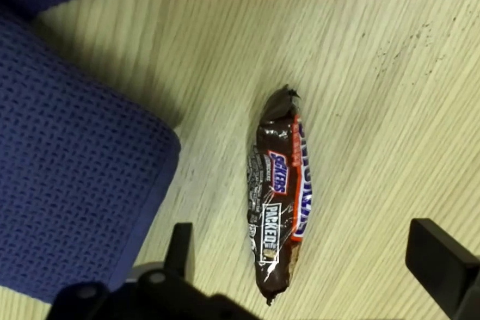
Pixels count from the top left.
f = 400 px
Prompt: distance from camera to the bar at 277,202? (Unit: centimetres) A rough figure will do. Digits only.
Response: 22

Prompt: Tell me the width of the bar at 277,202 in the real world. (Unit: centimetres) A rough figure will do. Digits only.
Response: 3

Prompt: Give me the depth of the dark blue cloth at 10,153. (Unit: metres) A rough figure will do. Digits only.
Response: 0.18

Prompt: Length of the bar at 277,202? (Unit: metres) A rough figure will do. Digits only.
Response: 0.12

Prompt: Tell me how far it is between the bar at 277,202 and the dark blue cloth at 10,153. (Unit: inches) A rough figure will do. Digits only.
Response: 5

